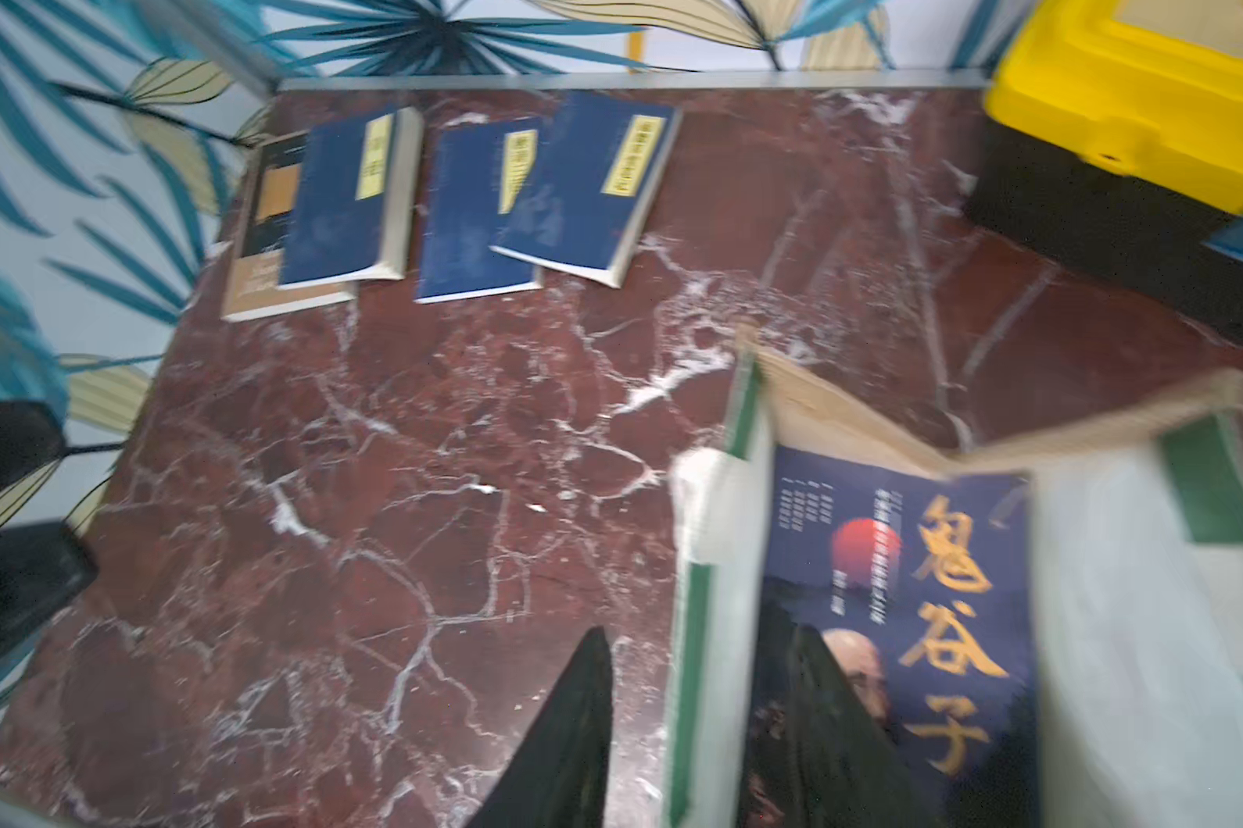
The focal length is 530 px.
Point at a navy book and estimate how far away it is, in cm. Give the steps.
Position in the image: (352, 211)
Edges: (341, 280), (362, 115)
Size in pixels = sqrt((362 - 341)**2 + (280 - 115)**2) = 166 px
Actual size ~ 18.3 cm
Depth = focal length * actual size / size in pixels = 530 * 18.3 / 166 = 58.4 cm
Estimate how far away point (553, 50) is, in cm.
58.4
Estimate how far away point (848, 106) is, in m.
0.507
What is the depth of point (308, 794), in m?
0.413
